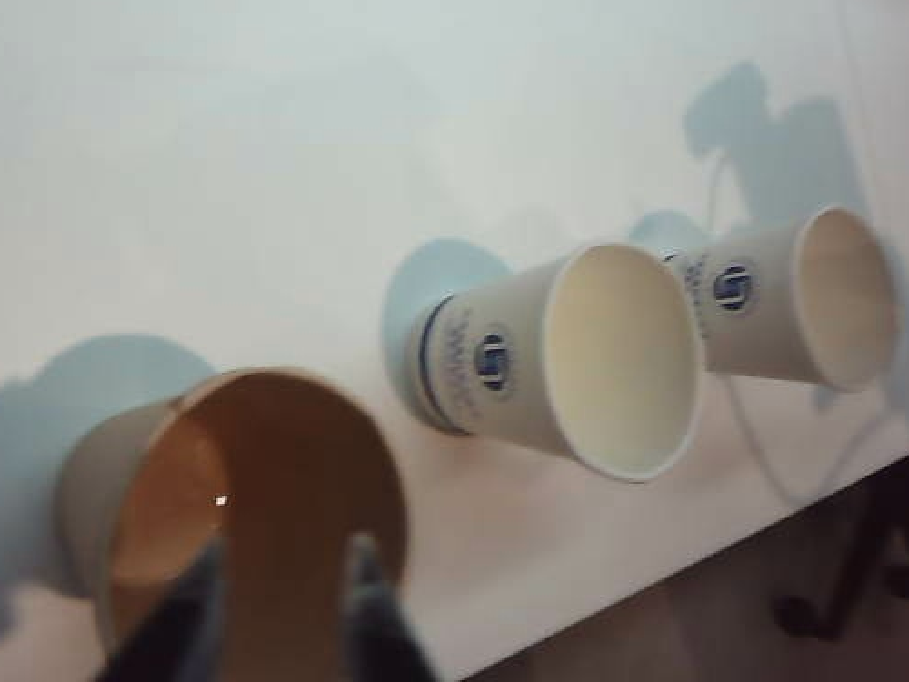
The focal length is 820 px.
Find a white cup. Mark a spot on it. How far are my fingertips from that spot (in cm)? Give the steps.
Where the fingertips would meet: at (287, 578), depth ~ 9.5 cm
White cup: at (568, 355), depth ~ 28.1 cm
Ahead = object depth - fingertip depth = 28.1 - 9.5 = 18.6 cm
Right of the fingertips ~ 7.7 cm
Down from the fingertips ~ -0.1 cm
Distance = sqrt(ahead**2 + right**2 + down**2) = sqrt(18.6**2 + 7.7**2 + (-0.1)**2) = 20.1 cm
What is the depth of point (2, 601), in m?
0.233
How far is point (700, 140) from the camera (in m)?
0.430
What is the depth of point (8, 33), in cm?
25.5
